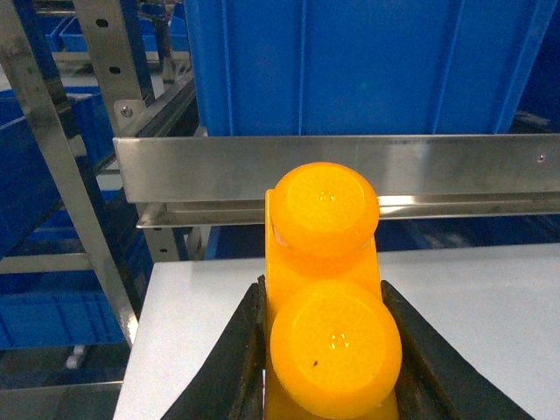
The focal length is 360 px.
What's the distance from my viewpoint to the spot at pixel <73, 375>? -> 81.9cm.
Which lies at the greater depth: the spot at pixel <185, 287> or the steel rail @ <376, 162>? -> The spot at pixel <185, 287>, I'd say.
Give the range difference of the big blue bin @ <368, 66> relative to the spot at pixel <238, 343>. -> My estimate is 24.5cm.
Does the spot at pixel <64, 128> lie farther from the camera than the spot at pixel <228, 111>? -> Yep
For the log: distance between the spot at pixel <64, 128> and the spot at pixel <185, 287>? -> The distance is about 24.6cm.
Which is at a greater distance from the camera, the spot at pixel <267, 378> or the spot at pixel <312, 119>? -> The farther one is the spot at pixel <312, 119>.
